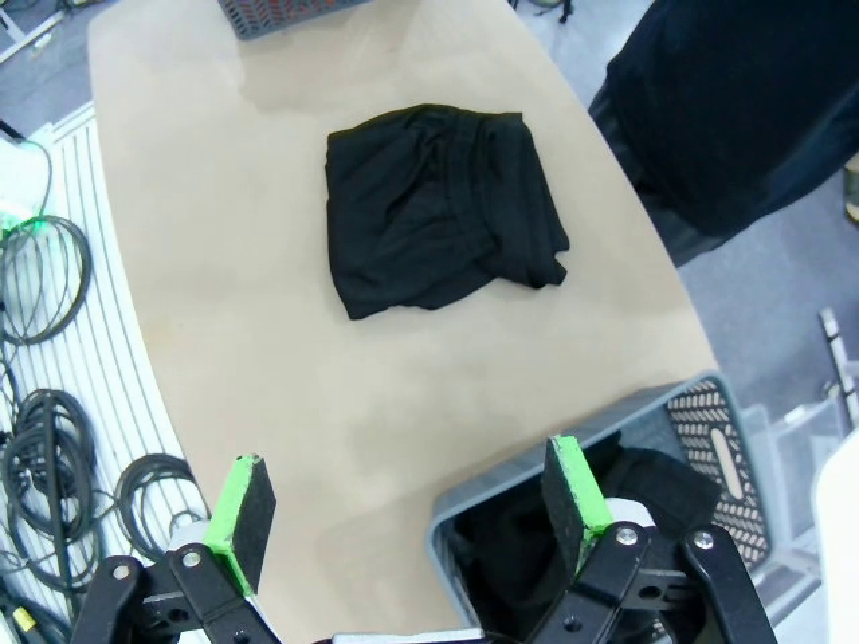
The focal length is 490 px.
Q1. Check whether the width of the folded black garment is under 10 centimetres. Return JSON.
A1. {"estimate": false}

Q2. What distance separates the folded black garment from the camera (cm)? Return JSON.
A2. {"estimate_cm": 48.2}

